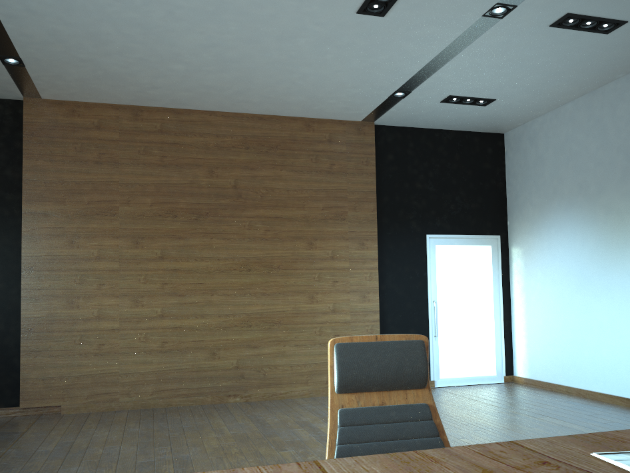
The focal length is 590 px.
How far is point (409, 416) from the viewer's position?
7.06 feet

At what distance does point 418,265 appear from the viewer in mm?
8330

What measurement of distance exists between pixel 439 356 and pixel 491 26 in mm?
4613

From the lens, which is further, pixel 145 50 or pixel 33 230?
pixel 33 230

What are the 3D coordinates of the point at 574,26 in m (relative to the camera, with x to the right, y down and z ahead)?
(2.38, -1.93, 5.47)

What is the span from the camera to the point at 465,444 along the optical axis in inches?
196

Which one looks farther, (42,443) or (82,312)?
(82,312)

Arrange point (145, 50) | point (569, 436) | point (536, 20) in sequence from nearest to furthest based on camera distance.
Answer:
point (569, 436) < point (536, 20) < point (145, 50)

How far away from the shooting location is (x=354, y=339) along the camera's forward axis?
219 cm

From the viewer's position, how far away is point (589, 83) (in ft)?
22.7

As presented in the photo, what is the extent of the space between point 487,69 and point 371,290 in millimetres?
3164

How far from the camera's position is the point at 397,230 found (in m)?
8.30

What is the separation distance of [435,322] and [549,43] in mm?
3987

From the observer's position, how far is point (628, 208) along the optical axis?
21.5 feet

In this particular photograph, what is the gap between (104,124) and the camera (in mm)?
7304

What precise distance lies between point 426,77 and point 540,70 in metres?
1.23

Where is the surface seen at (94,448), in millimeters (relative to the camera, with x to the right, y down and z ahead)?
(-1934, 1859, 5121)

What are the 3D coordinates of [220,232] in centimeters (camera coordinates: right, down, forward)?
(-121, -5, 753)

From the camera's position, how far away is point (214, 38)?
5.62m

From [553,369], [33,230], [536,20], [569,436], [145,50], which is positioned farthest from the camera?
[553,369]

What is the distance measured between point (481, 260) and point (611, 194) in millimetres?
2244

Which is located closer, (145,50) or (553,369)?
(145,50)

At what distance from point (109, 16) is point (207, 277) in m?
3.31
